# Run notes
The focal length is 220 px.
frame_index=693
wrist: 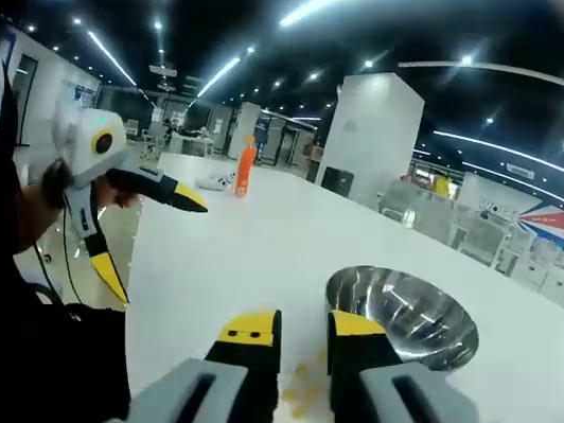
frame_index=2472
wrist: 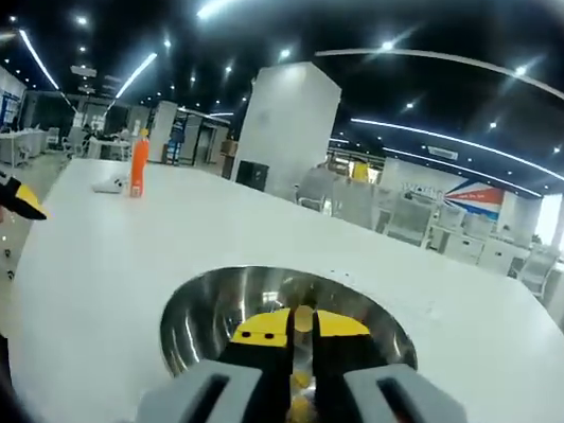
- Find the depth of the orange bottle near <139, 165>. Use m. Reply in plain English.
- Close to 0.63 m.
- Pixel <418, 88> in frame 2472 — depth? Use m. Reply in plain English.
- That's 2.80 m.
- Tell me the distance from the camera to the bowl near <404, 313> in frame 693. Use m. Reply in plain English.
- The camera is 0.24 m from the bowl near <404, 313> in frame 693.
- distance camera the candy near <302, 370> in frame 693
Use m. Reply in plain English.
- I'd say 0.20 m.
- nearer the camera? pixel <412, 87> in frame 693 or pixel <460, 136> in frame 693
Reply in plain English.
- pixel <412, 87> in frame 693
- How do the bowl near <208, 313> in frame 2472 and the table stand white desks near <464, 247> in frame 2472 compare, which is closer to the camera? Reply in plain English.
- The bowl, it seems.
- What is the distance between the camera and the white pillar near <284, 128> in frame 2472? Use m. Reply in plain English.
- That's 2.97 m.
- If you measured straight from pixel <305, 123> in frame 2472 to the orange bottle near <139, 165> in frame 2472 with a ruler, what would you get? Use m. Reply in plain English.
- Best guess: 2.86 m.
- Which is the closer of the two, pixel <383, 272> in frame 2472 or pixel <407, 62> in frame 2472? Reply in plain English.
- Pixel <383, 272> in frame 2472 is nearer the lens.
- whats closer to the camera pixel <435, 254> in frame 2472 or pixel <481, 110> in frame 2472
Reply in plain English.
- Pixel <435, 254> in frame 2472 is in front.
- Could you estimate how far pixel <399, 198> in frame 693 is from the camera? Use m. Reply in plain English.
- Depth: 2.24 m.
